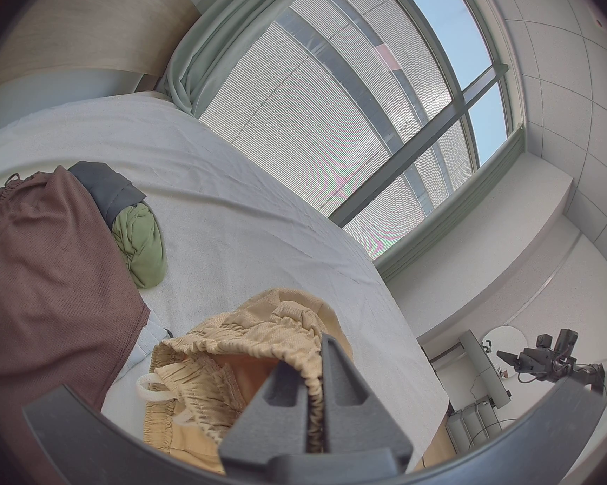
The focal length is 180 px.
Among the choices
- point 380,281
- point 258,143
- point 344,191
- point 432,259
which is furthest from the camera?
point 432,259

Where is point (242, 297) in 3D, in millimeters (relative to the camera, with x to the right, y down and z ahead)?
(-120, 107, 337)

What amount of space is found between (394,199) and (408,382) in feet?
4.69

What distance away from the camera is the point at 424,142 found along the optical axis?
3.874ft

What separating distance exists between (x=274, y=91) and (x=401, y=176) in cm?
117.9

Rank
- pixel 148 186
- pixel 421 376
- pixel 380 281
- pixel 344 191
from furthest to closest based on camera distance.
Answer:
pixel 344 191
pixel 380 281
pixel 421 376
pixel 148 186

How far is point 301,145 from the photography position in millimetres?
1147

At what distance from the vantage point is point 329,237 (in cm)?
107.0

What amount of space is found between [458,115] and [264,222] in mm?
1835

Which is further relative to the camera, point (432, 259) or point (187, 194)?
point (432, 259)

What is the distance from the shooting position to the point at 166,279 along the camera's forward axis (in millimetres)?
245

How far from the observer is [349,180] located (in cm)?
141.5

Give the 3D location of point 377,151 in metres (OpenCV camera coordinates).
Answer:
(0.581, -0.726, 1.284)

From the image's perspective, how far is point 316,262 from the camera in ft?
2.29

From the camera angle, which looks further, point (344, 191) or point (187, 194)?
point (344, 191)

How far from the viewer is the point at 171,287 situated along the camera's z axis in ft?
0.80

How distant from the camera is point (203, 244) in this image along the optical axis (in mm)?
350

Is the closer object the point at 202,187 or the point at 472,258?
the point at 202,187

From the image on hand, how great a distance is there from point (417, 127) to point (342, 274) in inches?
55.40

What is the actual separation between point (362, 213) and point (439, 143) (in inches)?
38.03

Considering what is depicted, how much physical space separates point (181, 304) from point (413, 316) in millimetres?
2179

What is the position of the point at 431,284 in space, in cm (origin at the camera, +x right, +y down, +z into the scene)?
(142.6, 47.4, 173.2)

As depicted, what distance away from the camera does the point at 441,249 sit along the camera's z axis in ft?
5.82
